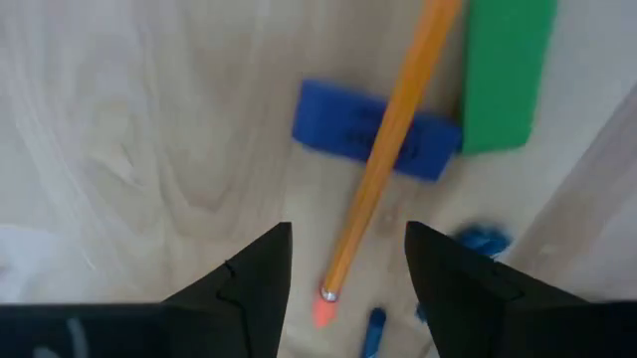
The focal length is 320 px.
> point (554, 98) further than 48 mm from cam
yep
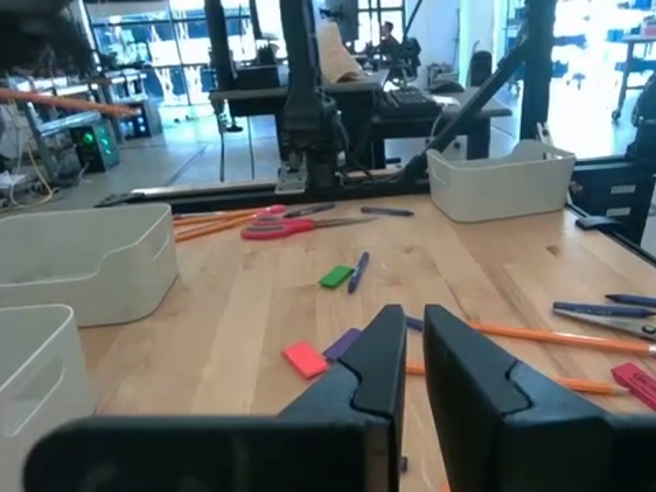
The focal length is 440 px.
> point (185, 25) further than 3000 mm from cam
yep
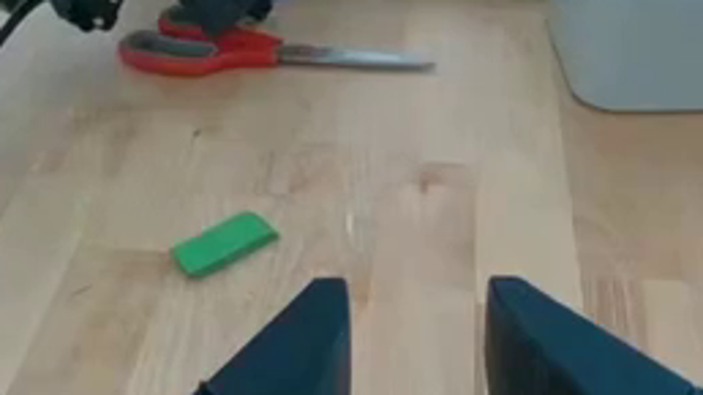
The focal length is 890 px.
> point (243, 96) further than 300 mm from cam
yep
